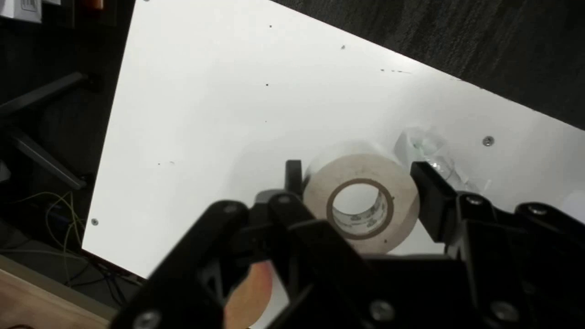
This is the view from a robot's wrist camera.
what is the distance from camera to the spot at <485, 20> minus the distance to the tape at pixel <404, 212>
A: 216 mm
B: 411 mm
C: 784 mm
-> C
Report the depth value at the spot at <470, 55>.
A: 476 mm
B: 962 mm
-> B
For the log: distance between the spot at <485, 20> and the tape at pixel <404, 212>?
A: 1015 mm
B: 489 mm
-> A
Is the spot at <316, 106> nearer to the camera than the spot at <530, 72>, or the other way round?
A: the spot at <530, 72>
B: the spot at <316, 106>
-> B
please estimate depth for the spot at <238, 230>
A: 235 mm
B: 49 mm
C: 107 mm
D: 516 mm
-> C
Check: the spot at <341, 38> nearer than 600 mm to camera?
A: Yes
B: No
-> A
